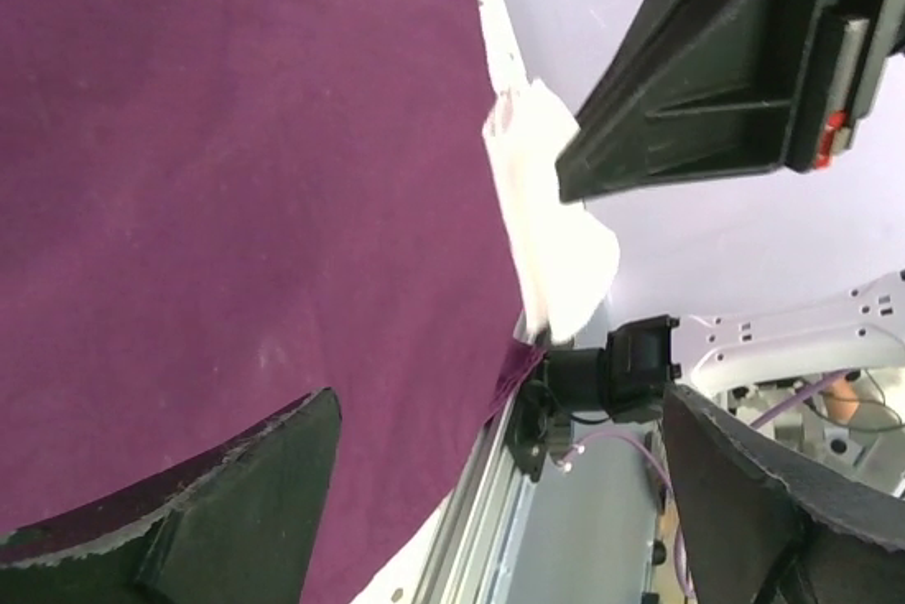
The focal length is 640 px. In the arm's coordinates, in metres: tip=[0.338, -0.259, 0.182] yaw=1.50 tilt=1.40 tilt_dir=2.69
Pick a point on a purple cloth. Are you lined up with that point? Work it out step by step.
Purple cloth: at (250, 219)
Where the gripper would land if lowered vertically: (42, 420)
Error right in the picture ≈ 0.073 m
Error up in the picture ≈ 0.102 m
Picture right, in the arm's axes = (cos(yaw), sin(yaw)) = (cos(1.50), sin(1.50)) = (0.071, 0.997)
Picture up, in the arm's axes = (-sin(yaw), cos(yaw)) = (-0.997, 0.071)
Move = error right × picture right + error up × picture up = 0.073 × (0.071, 0.997) + 0.102 × (-0.997, 0.071) = (-0.097, 0.080) m
Goal = tip + move = (0.338, -0.259) + (-0.097, 0.080) = (0.241, -0.179) m
Length of the move = √((-0.097)² + 0.080²) = 0.126 m
Lined up (within 0.02 m)? 0.126 ≥ 0.02, so no
